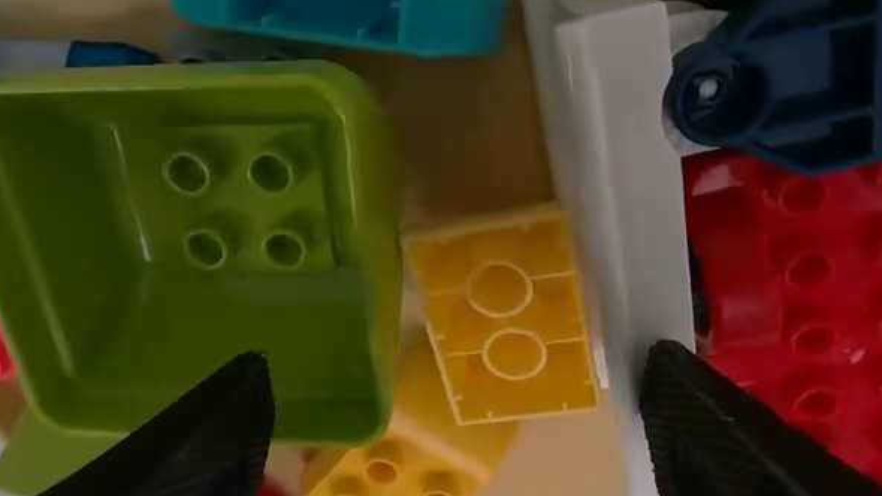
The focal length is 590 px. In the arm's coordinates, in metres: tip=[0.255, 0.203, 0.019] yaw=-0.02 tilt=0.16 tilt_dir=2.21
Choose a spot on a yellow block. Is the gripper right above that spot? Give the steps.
Yellow block: at (498, 281)
Spot straight below the gripper: (466, 312)
Error right in the image ≈ 0.006 m
Error up in the image ≈ 0.007 m
Image right, in the arm's axes = (cos(yaw), sin(yaw)) = (cos(-0.02), sin(-0.02)) = (1.000, -0.020)
Image up, in the arm's axes = (-sin(yaw), cos(yaw)) = (0.020, 1.000)
Move = error right · image right + error up · image up = 0.006 · (1.000, -0.020) + 0.007 · (0.020, 1.000) = (0.006, 0.007) m
Goal = tip + move = (0.255, 0.203) + (0.006, 0.007) = (0.261, 0.210) m
Length of the move = √(0.006² + 0.007²) = 0.009 m
Lined up (within 0.02 m)? 0.009 < 0.02, so yes
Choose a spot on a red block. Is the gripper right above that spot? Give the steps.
Red block: at (808, 259)
Spot straight below the gripper: (466, 312)
Error right in the image ≈ 0.063 m
Error up in the image ≈ 0.012 m
Image right, in the arm's axes = (cos(yaw), sin(yaw)) = (cos(-0.02), sin(-0.02)) = (1.000, -0.020)
Image up, in the arm's axes = (-sin(yaw), cos(yaw)) = (0.020, 1.000)
Move = error right · image right + error up · image up = 0.063 · (1.000, -0.020) + 0.012 · (0.020, 1.000) = (0.063, 0.011) m
Goal = tip + move = (0.255, 0.203) + (0.063, 0.011) = (0.318, 0.214) m
Length of the move = √(0.063² + 0.011²) = 0.064 m
Lined up (within 0.02 m)? 0.064 ≥ 0.02, so no
